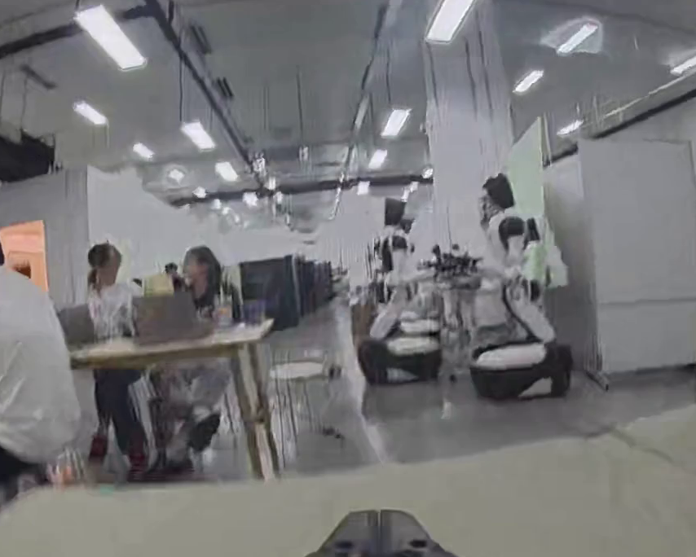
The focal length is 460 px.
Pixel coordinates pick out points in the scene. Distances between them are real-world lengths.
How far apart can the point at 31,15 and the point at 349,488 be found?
664.3 cm

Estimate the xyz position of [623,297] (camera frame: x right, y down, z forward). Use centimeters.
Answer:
(198.2, 10.8, 295.7)

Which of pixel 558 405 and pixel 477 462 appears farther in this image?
pixel 558 405

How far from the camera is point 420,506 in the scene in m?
0.854

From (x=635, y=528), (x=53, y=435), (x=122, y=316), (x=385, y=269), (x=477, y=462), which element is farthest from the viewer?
(x=385, y=269)

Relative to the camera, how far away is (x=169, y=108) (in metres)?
7.500

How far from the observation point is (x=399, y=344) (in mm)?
3805

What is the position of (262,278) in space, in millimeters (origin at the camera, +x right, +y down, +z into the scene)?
(-1499, -3, 8094)

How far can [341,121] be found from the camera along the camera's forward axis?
860.3 centimetres

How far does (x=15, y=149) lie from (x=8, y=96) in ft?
4.666

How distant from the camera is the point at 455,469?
1011 millimetres

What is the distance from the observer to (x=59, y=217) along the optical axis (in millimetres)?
6256

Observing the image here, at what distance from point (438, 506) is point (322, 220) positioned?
802.0 cm

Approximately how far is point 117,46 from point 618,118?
8464mm

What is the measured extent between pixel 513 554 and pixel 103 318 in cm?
226.2

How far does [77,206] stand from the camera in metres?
6.267

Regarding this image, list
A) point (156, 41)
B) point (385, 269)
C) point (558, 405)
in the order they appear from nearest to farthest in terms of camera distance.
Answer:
1. point (558, 405)
2. point (385, 269)
3. point (156, 41)

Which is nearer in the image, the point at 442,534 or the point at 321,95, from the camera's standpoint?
the point at 442,534

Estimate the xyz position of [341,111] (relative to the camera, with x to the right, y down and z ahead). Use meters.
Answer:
(-0.156, -3.199, 8.569)

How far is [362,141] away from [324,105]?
3.335 feet

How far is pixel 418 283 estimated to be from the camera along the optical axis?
3829 millimetres

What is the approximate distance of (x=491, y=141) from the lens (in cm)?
594.1

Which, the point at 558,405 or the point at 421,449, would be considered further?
the point at 558,405
